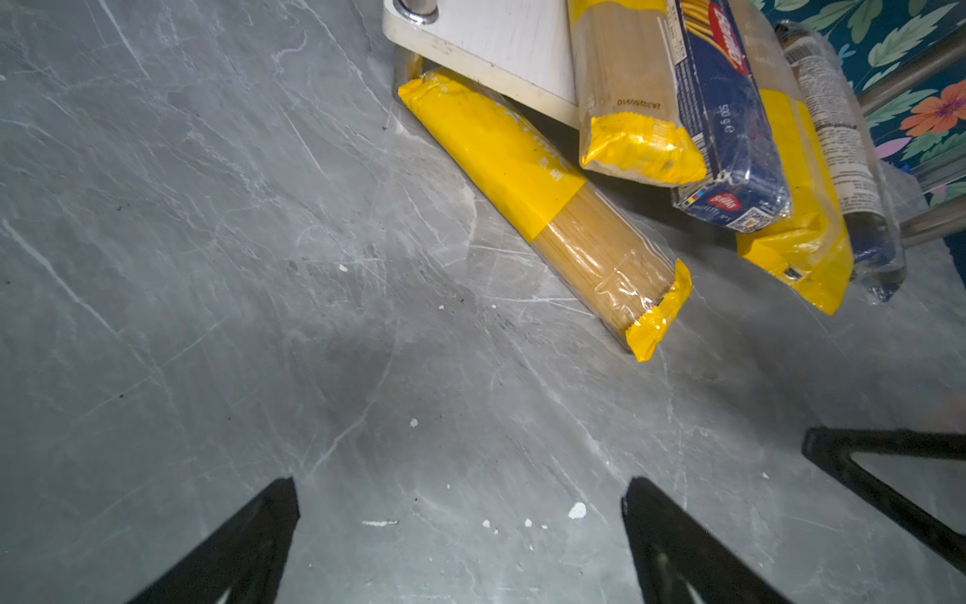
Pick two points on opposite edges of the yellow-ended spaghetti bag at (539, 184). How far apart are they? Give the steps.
True size ≈ 25.4 cm
Edge pixels: (432, 71), (671, 323)
Size in pixels = √((671 - 432)² + (323 - 71)²) = 347 px
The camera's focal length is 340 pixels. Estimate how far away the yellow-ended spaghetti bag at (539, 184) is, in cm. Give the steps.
Distance from the camera = focal length · true size / size in pixels = 340 · 25.4 / 347 = 24.9 cm
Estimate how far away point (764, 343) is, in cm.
31.9
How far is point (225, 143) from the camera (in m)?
0.228
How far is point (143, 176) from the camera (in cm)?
20.6
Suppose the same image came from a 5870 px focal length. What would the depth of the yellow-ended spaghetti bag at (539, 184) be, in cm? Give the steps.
Distance from the camera = focal length · true size / size in pixels = 5870 · 25.4 / 347 = 429.7 cm
